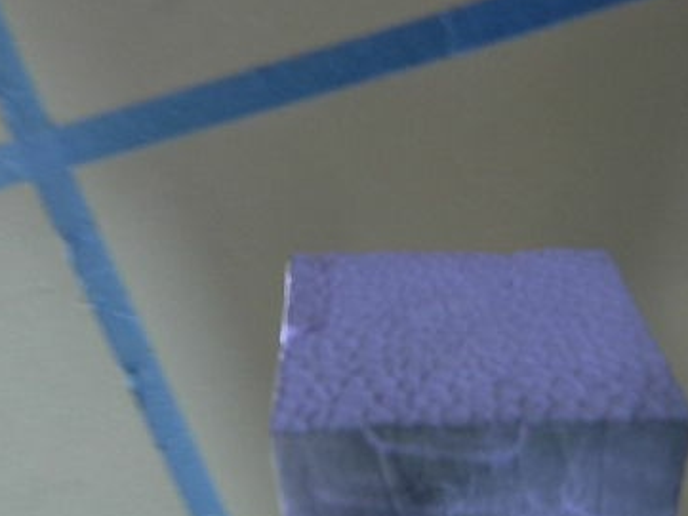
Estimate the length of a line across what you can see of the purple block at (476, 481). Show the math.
Real size ≈ 5.6 cm
Edges: (281, 484), (680, 479)
Size in the image = √((680 − 281)² + (484 − 479)²) = 399 px
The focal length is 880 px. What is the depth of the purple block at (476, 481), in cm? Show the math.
Distance = focal length × real size / size in the image = 880 × 5.6 / 399 = 12.4 cm
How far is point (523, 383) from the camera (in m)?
0.13
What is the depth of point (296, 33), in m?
0.20
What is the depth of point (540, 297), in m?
0.14
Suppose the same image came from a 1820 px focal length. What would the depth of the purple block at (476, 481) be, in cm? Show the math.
Distance = focal length × real size / size in the image = 1820 × 5.6 / 399 = 25.5 cm
